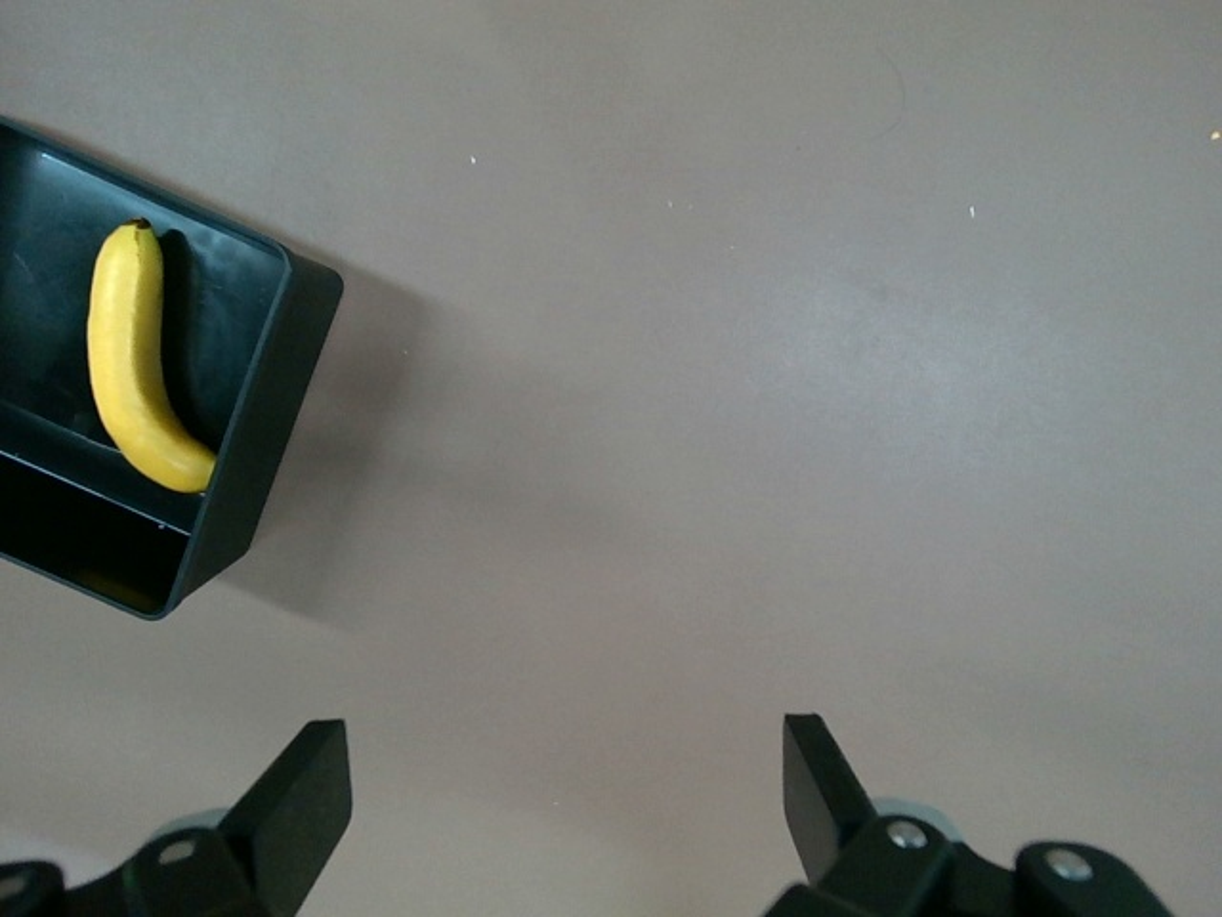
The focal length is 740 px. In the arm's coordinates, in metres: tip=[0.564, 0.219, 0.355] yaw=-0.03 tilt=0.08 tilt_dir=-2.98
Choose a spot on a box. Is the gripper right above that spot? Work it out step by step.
Box: pixel (260, 411)
Going straight down, the gripper lands at: (633, 481)
Error right in the image ≈ -0.226 m
Error up in the image ≈ 0.054 m
Image right, in the arm's axes = (cos(yaw), sin(yaw)) = (cos(-0.03), sin(-0.03)) = (1.000, -0.030)
Image up, in the arm's axes = (-sin(yaw), cos(yaw)) = (0.030, 1.000)
Move = error right × image right + error up × image up = -0.226 × (1.000, -0.030) + 0.054 × (0.030, 1.000) = (-0.224, 0.061) m
Goal = tip + move = (0.564, 0.219) + (-0.224, 0.061) = (0.340, 0.280) m
Length of the move = √((-0.224)² + 0.061²) = 0.232 m
Lined up (within 0.02 m)? 0.232 ≥ 0.02, so no
